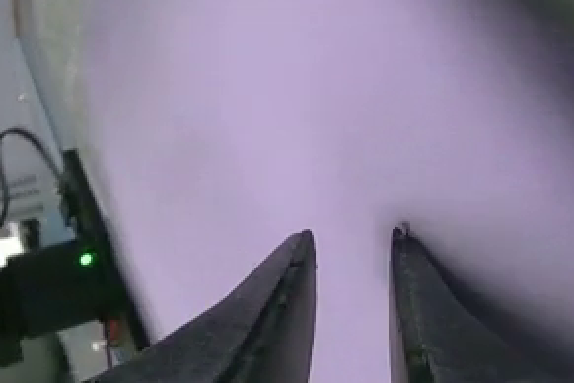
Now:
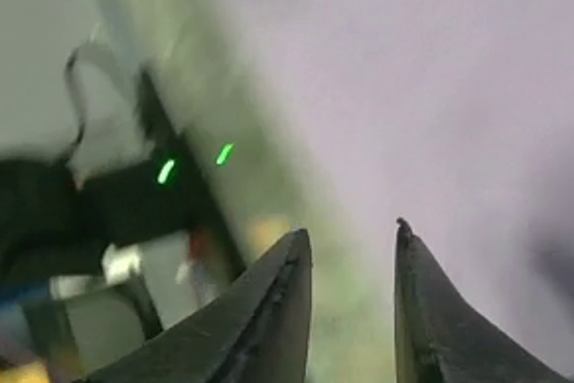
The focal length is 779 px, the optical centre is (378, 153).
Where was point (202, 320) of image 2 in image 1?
on the gripper
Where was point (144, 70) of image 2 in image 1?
[73, 157]
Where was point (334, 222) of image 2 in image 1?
hidden
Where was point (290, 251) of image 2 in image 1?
on the gripper
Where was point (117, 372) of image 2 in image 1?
on the gripper
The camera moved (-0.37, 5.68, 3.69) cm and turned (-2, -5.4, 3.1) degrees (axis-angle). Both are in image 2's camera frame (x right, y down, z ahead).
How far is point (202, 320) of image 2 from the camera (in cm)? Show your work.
In image 1: it moves with the camera, so can't triangulate
Depth by eye ≈ 10.1 cm
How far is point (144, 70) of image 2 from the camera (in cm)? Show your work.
In image 1: (73, 157)
Lens distortion: small
Without the rotation = (73, 157) rotated by (2, 5.4, -3.1) degrees = (155, 144)
Disparity in y = 144 − 70 = 74 px
Pixels from centre = 144 − 153 = -9 px
Depth = (focal length × move down − pixels from centre × move ahead) / disparity = (779 × 5.68 − (-9) × 3.69) / 74 = (4424.72 − (-33.21)) / 74 = 4457.93 / 74 = 60.2 cm
